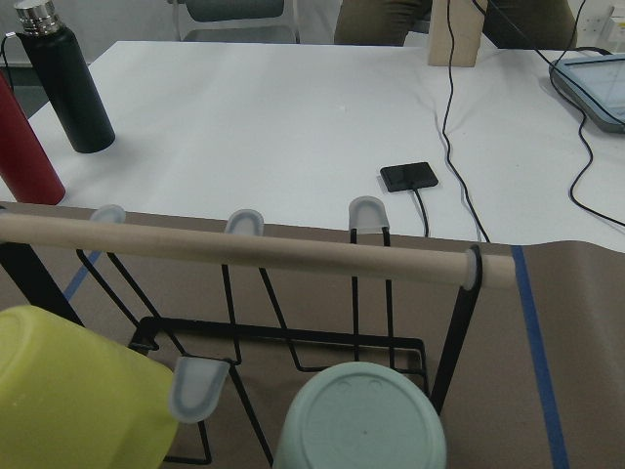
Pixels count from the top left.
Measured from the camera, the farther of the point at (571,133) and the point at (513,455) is the point at (571,133).
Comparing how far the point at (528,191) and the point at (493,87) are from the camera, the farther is the point at (493,87).
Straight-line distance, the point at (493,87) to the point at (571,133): 18 centimeters.
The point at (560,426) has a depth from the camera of 31 centimeters.
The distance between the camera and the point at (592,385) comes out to 33 centimeters.
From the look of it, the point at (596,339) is 35 centimeters from the camera.
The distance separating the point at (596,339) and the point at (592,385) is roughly 4 centimeters.
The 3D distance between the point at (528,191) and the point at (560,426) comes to 41 centimeters.
